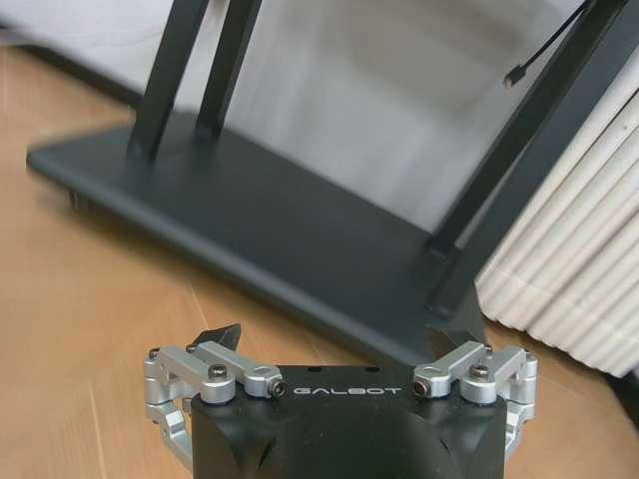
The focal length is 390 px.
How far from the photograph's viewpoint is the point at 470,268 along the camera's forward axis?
0.564 m

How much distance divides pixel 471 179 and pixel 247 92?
0.509m

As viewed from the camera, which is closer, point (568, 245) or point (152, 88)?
point (152, 88)

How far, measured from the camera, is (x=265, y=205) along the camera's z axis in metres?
0.653

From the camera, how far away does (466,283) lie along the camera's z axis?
1.870 ft

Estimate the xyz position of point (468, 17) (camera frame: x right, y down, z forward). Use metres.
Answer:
(0.282, -0.415, 0.710)

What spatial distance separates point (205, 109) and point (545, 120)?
1.936 ft

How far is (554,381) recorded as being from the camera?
0.752 metres

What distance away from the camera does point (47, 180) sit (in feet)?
1.678

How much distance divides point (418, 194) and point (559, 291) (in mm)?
338

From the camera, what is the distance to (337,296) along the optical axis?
1.754 feet

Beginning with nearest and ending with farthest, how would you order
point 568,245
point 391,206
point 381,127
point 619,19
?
point 619,19
point 568,245
point 381,127
point 391,206

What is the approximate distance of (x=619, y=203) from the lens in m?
0.649

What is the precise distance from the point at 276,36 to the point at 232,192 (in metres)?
0.380

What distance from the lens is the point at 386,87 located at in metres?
0.793

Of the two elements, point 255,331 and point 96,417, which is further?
point 255,331

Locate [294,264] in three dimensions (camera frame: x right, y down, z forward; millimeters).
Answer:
(-30, 31, 551)

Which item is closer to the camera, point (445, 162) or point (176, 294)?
point (176, 294)

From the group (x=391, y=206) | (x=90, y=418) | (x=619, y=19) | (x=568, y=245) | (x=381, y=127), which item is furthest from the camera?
(x=391, y=206)

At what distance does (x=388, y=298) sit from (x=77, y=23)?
3.015 feet

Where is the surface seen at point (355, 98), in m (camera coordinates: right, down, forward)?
(0.085, -0.304, 0.816)

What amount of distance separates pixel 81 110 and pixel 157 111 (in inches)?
15.01

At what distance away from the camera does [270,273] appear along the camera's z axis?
0.512 metres
